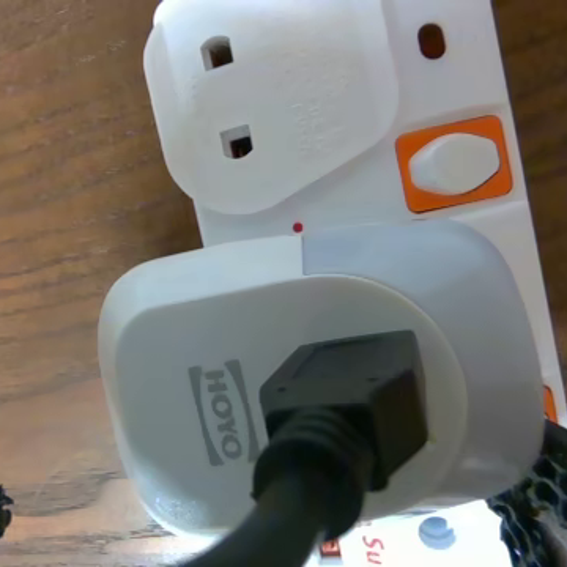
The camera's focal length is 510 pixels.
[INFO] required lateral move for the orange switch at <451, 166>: right
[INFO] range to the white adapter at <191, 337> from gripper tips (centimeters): 3
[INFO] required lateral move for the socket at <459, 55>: right
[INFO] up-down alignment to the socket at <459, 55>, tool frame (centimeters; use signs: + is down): -7
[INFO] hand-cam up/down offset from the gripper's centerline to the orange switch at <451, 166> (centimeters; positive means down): -5
